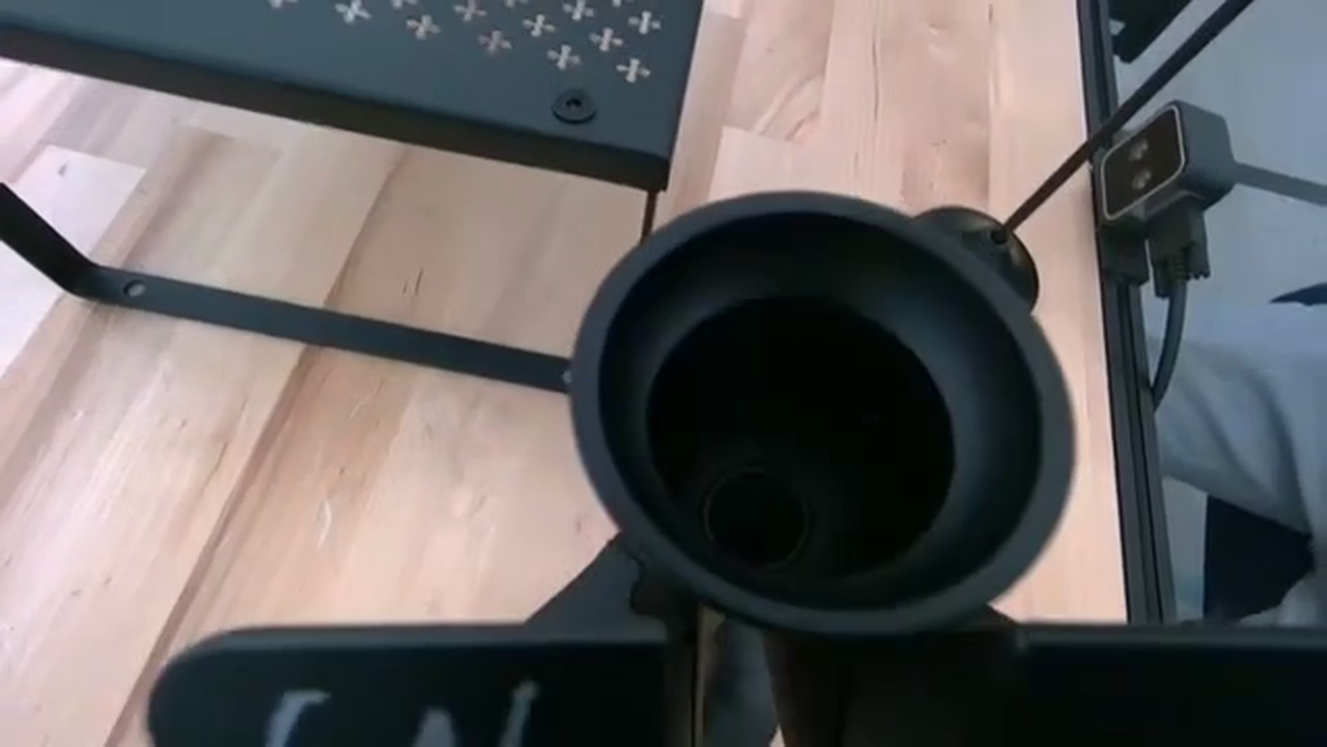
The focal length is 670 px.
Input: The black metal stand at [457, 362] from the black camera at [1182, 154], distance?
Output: Best guess: 0.325 m.
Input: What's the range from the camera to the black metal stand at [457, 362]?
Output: 0.262 m, roughly.
